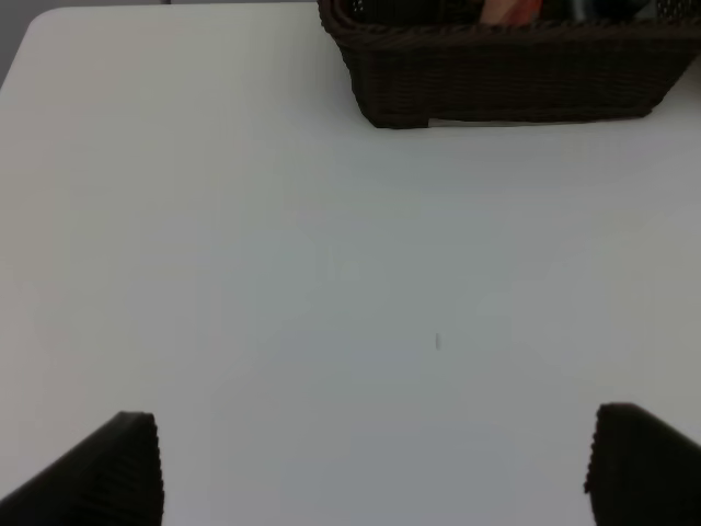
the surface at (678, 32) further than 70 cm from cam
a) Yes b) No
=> b
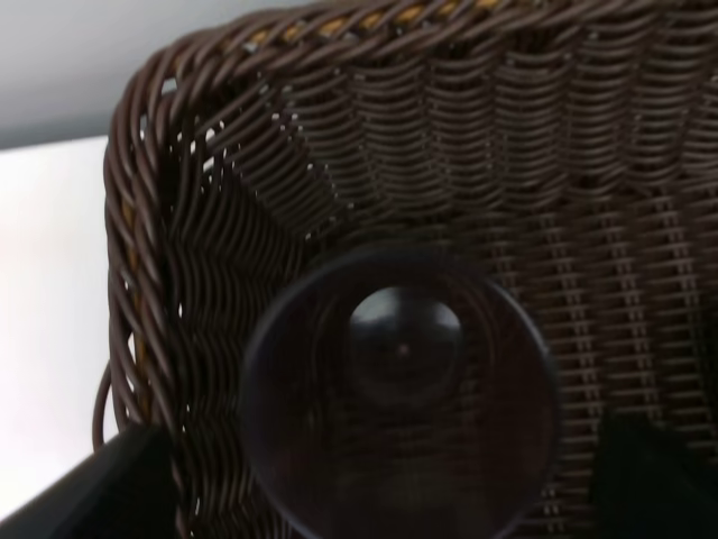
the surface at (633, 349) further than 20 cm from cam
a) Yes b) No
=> a
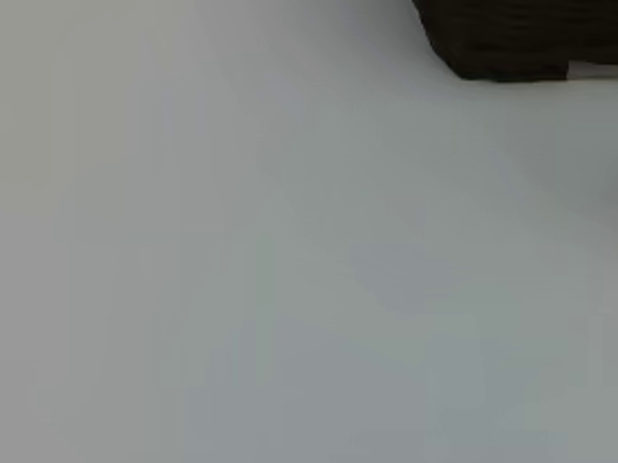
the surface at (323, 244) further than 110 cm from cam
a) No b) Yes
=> a
